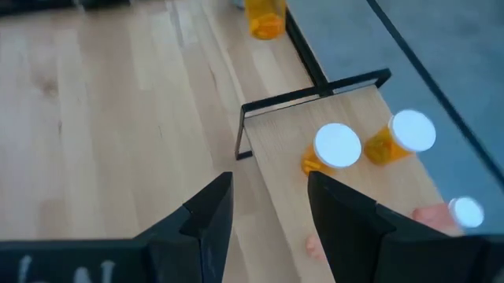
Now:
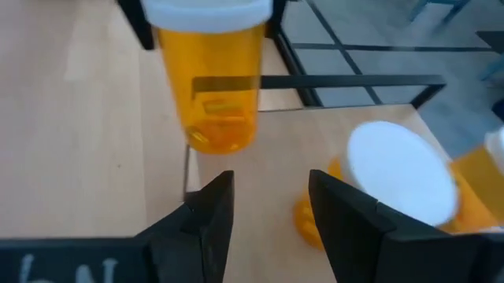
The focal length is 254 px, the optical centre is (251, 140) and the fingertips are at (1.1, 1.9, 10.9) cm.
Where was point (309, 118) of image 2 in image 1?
[307, 107]
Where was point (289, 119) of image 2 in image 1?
[295, 110]
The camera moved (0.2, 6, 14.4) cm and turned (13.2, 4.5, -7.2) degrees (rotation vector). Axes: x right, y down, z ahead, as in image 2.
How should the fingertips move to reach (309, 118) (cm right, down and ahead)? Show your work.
Same point in image 1: (307, 107)
Lens distortion: small
With the camera's turn undone = (307, 107) rotated by (-13.2, -4.5, 7.2) degrees = (286, 172)
Shift in y = 172 − 118 = 54 px
Pixels from centre = 172 − 140 = 32 px
Depth = (focal length × move down − pixels from centre × move ahead) / shift = (254 × 6 − 32 × 14.4) / 54 = (1524 − 460.8) / 54 = 1063.2 / 54 = 19.7 cm
Right of the camera = (x − centre x) × depth / focal length = (309 − 251) × 19.7 / 254 = 4.5 cm
Down from the camera = (y − centre y) × depth / focal length = (118 − 140) × 19.7 / 254 = -1.7 cm
Offset = (right, down, depth) − fingertips = (4.5, -1.7, 19.7) − (1.1, 1.9, 10.9) = (3.4, -3.6, 8.8) cm
Between the fingers? no
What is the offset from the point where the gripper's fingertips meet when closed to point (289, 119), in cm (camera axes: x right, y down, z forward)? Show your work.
Same point in image 1: (295, 110)
Lens distortion: small
With the camera's turn undone = (295, 110) rotated by (-13.2, -4.5, 7.2) degrees = (274, 173)
Shift in y = 173 − 119 = 54 px
Pixels from centre = 173 − 140 = 33 px
Depth = (focal length × move down − pixels from centre × move ahead) / shift = (254 × 6 − 33 × 14.4) / 54 = (1524 − 475.2) / 54 = 1048.8 / 54 = 19.4 cm
Right of the camera = (x − centre x) × depth / focal length = (289 − 251) × 19.4 / 254 = 2.9 cm
Down from the camera = (y − centre y) × depth / focal length = (119 − 140) × 19.4 / 254 = -1.6 cm
Offset = (right, down, depth) − fingertips = (2.9, -1.6, 19.4) − (1.1, 1.9, 10.9) = (1.8, -3.5, 8.5) cm
Between the fingers? no
